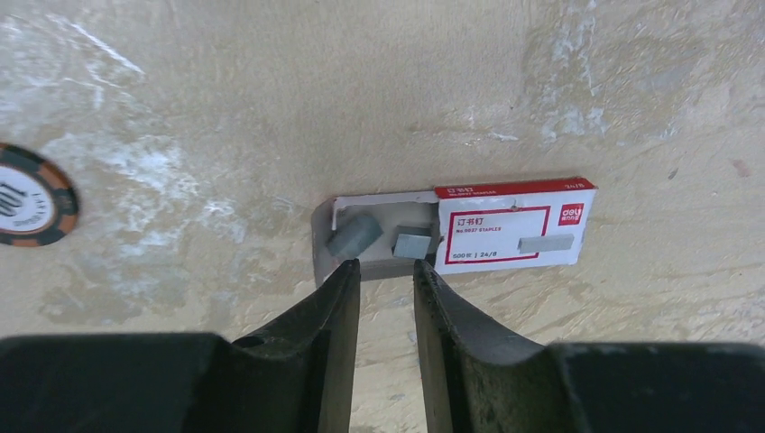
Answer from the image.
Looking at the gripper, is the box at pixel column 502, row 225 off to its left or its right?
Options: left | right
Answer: right
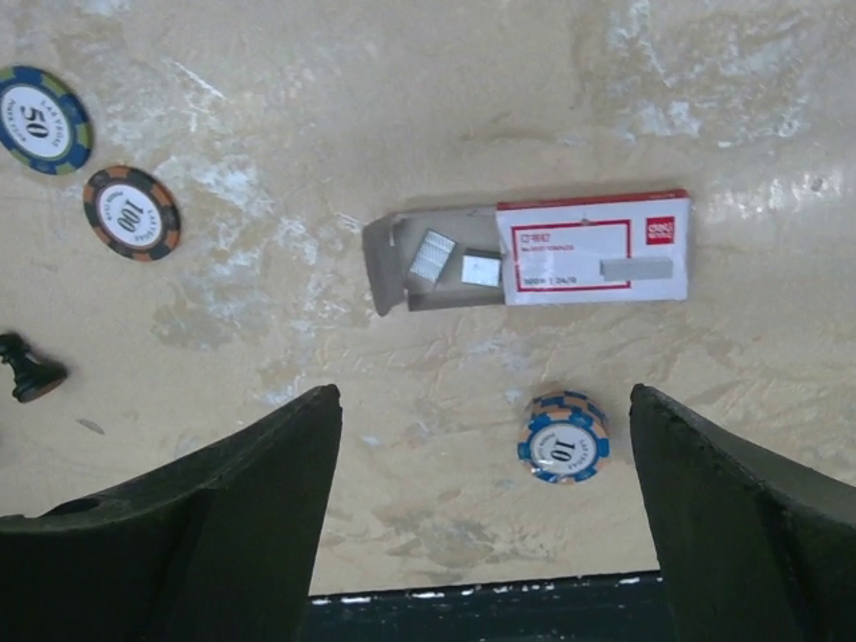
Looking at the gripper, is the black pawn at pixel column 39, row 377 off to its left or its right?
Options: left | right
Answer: left
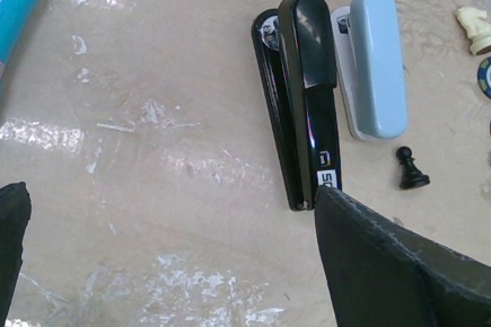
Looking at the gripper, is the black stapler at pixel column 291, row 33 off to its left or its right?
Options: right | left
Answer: right
